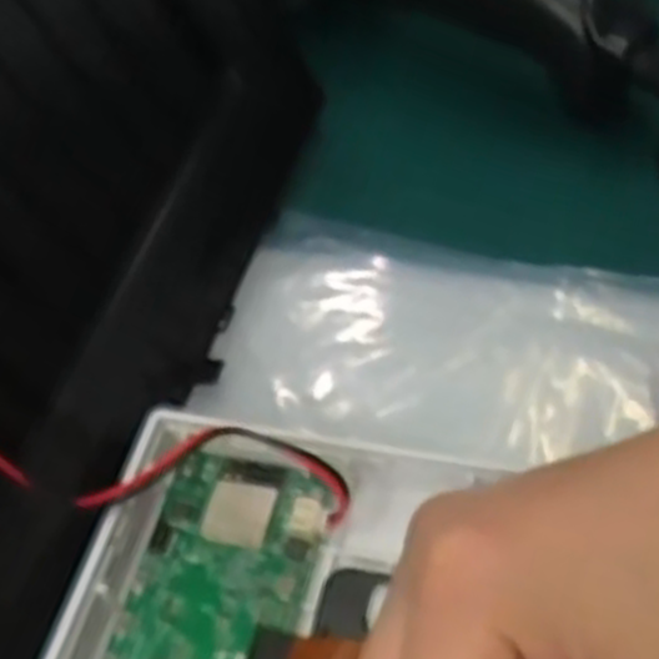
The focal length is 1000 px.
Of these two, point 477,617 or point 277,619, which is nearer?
point 477,617

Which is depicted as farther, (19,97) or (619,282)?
(619,282)

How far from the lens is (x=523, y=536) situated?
0.535 feet

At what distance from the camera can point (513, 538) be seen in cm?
16.3

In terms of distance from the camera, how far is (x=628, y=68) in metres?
0.316

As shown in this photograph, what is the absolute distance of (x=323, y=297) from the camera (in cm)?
30.0

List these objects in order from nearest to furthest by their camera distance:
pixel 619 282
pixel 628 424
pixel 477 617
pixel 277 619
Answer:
pixel 477 617 < pixel 277 619 < pixel 628 424 < pixel 619 282

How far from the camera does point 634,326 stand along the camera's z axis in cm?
27.4

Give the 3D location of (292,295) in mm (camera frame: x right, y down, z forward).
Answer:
(-11, -10, 300)

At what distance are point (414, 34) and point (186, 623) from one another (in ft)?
0.762

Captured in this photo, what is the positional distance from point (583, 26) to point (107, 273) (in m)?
0.174

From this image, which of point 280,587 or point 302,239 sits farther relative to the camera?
point 302,239

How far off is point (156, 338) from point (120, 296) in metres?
0.017

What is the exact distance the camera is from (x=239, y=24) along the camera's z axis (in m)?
0.309

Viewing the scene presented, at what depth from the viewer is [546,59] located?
1.104 ft

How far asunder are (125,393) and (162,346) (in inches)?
0.79

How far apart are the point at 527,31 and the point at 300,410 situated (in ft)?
0.520

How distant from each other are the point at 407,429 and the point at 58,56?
0.430 feet

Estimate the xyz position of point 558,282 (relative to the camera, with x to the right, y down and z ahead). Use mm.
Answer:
(67, -14, 286)

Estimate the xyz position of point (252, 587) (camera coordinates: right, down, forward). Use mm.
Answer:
(-17, 59, 236)

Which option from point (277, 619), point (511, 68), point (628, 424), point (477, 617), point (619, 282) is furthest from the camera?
point (511, 68)

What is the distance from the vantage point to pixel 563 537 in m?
0.161

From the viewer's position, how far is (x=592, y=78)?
0.327 metres
